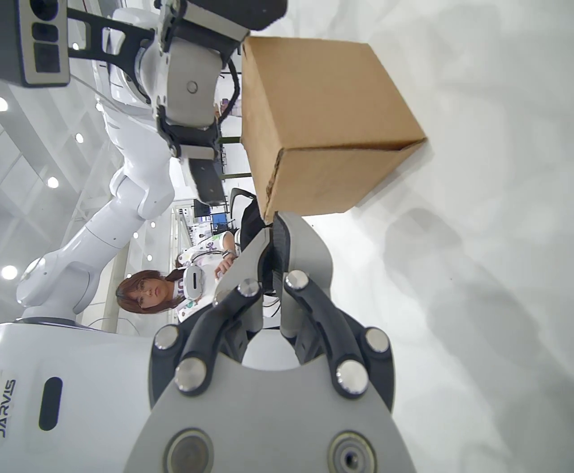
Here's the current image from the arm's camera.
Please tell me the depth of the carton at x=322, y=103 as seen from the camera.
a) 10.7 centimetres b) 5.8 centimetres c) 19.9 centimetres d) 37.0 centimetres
a
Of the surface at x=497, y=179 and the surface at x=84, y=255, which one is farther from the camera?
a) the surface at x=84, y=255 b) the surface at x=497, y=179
a
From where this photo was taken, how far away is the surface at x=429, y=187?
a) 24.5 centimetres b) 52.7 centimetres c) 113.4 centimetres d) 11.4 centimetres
d
